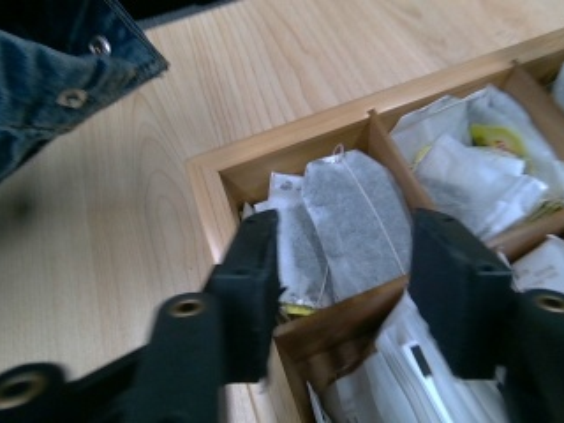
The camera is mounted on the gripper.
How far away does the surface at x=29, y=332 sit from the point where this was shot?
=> 21.4 cm
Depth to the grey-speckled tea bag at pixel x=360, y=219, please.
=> 14.4 cm
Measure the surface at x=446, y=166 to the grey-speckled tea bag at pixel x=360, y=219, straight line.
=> 4.6 cm
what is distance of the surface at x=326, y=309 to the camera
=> 12.4 cm
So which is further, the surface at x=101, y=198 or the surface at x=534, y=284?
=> the surface at x=101, y=198
